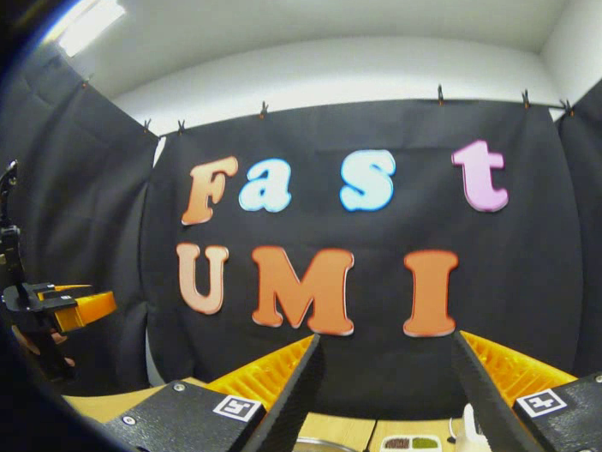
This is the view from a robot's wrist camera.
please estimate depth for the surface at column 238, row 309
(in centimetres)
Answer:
Roughly 89.4 cm
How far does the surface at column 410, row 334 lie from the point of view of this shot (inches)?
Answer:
Roughly 26.9 in
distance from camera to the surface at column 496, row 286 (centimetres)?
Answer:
Roughly 62.2 cm
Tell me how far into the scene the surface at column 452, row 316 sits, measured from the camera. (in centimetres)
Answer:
Roughly 65.7 cm
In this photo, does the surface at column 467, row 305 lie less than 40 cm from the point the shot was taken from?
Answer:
No
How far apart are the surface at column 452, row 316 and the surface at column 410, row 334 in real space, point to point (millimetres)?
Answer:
Roughly 132 mm
